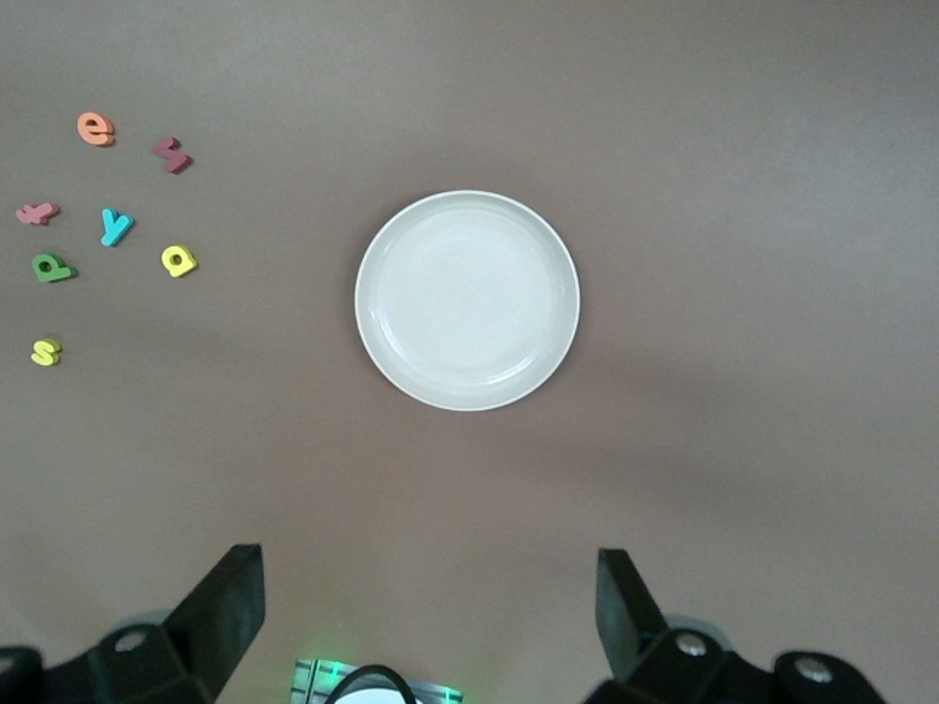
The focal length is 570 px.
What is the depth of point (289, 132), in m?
0.486
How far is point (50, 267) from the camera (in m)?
0.521
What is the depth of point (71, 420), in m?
0.566
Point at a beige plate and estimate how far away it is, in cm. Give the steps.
Pixel: (467, 299)
Endpoints: (354, 301), (580, 301)
Size in pixels = 580 − 354 = 226 px
Physical size ≈ 19.9 cm
Distance from the camera = focal length × physical size / size in pixels = 570 × 19.9 / 226 = 50.2 cm
